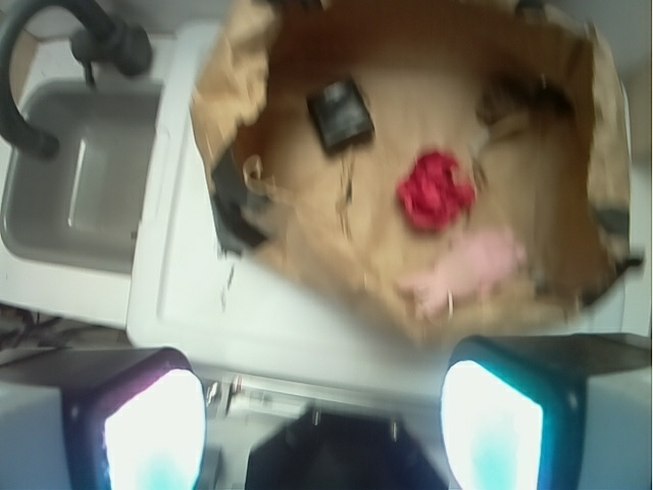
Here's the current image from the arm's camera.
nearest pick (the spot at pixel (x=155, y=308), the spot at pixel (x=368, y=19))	spot at pixel (x=368, y=19)
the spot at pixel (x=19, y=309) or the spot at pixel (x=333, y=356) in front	spot at pixel (x=333, y=356)
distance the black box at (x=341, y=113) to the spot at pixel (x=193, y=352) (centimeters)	22.8
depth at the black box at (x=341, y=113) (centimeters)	25.7
